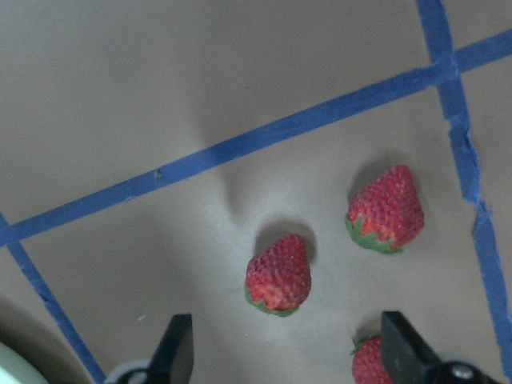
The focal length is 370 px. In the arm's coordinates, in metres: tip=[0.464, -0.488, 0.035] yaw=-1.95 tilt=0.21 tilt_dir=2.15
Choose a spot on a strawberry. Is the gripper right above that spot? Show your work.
Strawberry: pixel (385, 218)
Where the gripper would land: (286, 312)
Offset right in the image ≈ 0.039 m
Offset up in the image ≈ 0.047 m
Image right, in the arm's axes = (cos(yaw), sin(yaw)) = (cos(-1.95), sin(-1.95)) = (-0.370, -0.929)
Image up, in the arm's axes = (-sin(yaw), cos(yaw)) = (0.929, -0.370)
Move = offset right · image right + offset up · image up = 0.039 · (-0.370, -0.929) + 0.047 · (0.929, -0.370) = (0.029, -0.054) m
Goal = tip + move = (0.464, -0.488) + (0.029, -0.054) = (0.493, -0.542) m
Length of the move = √(0.029² + (-0.054)²) = 0.061 m
Lined up (within 0.02 m)? 0.061 ≥ 0.02, so no
